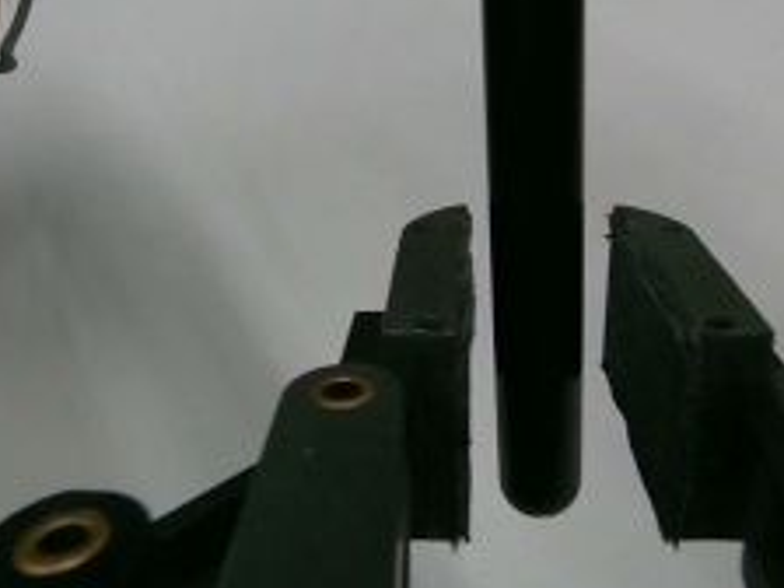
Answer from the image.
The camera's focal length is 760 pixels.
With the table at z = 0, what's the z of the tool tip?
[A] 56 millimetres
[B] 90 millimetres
B
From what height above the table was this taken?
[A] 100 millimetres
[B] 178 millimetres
B
